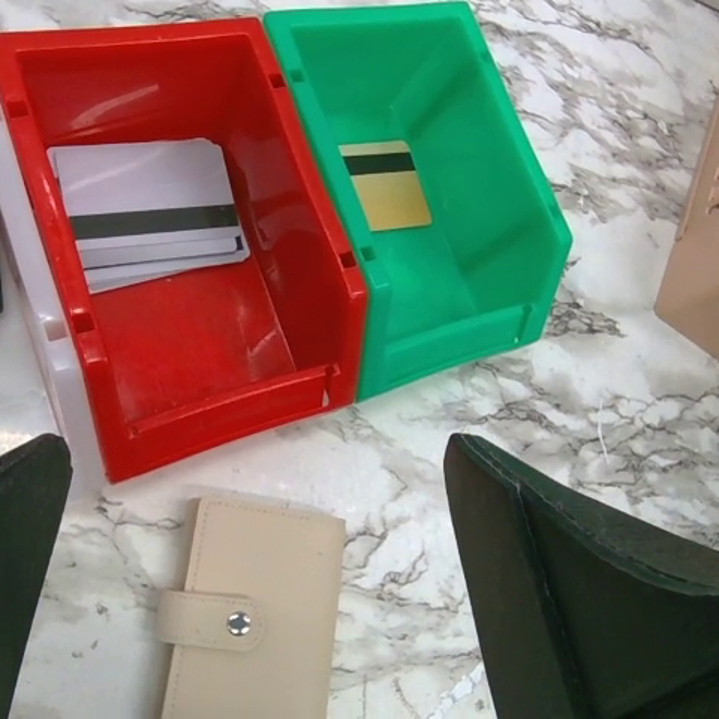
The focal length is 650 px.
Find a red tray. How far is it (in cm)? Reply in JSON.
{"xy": [216, 345], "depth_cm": 33.0}
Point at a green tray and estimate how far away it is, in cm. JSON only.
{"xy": [393, 75], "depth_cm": 36.0}
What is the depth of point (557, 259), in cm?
32.5
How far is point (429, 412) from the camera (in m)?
0.362
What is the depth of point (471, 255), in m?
0.375
